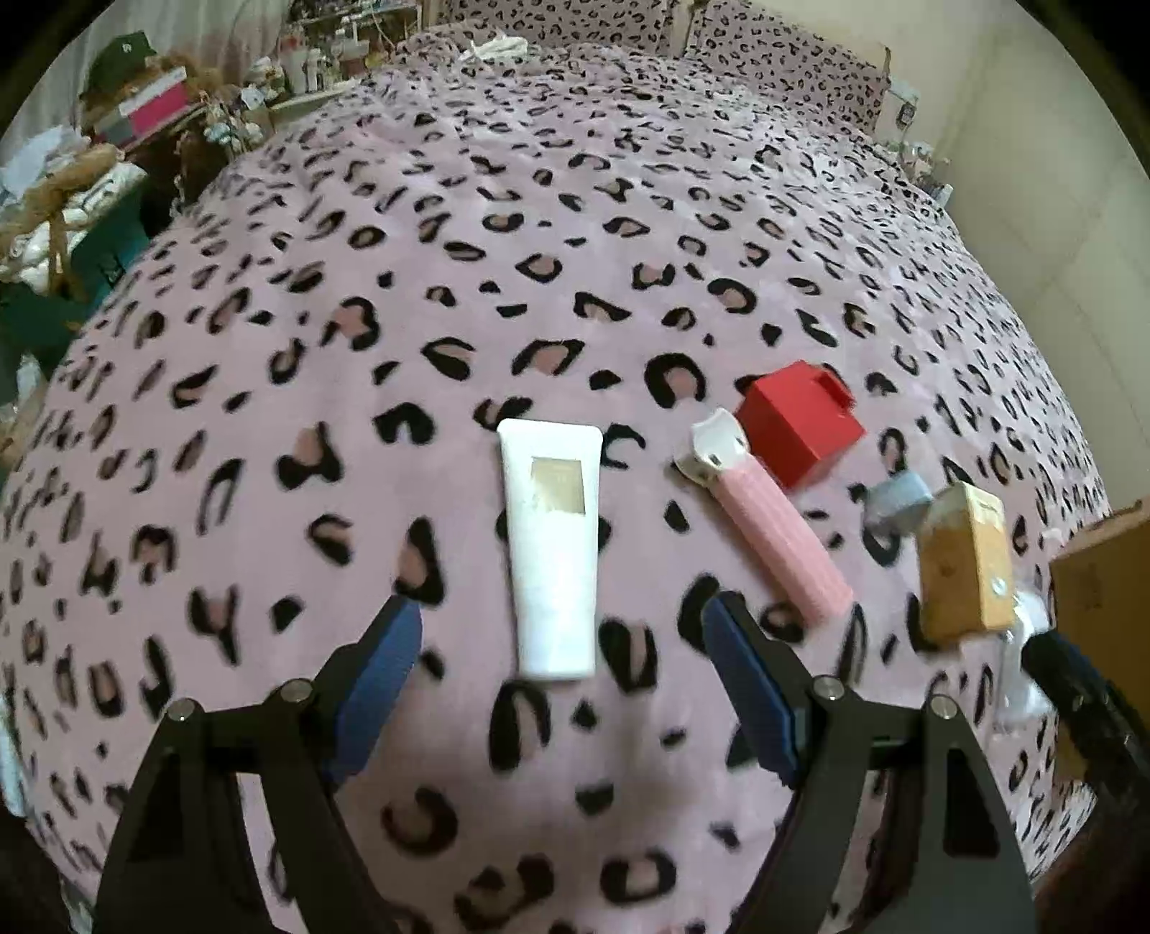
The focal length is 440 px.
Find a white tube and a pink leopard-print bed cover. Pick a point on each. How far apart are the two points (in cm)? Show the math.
White tube: pixel (548, 462), depth ≈ 17.6 cm
Pink leopard-print bed cover: pixel (604, 238), depth ≈ 27.6 cm
Difference in the image plane ≈ 16.6 cm
Depth difference = 27.6 − 17.6 = 10.0 cm
Straight-line distance = √(difference in the image plane² + depth difference²) = √(16.6² + 10.0²) = 19.4 cm
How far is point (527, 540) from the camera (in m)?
0.16
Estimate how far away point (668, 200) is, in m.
0.31
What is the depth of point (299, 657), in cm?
14.9
